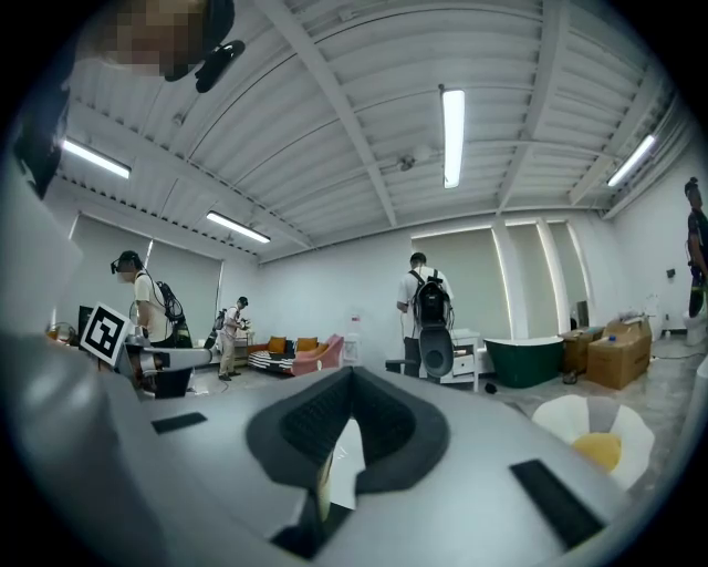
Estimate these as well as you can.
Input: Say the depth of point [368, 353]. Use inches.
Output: 109.1 in
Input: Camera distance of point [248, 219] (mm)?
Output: 2548 mm
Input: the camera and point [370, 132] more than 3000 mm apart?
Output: no
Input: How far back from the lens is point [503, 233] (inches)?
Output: 91.6 in
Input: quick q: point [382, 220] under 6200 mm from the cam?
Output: yes
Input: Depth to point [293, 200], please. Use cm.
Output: 235.9 cm
